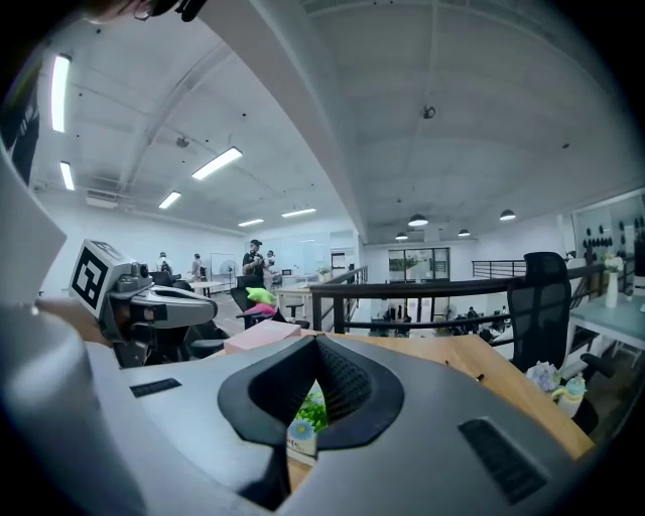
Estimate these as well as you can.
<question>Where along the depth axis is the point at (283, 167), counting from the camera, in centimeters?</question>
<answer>356.3 cm</answer>
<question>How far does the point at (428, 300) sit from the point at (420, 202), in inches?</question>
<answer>178.4 in</answer>
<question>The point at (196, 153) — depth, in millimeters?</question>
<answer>2420 mm</answer>
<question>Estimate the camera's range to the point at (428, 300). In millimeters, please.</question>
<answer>6191 mm</answer>
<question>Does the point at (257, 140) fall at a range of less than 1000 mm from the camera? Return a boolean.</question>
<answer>false</answer>
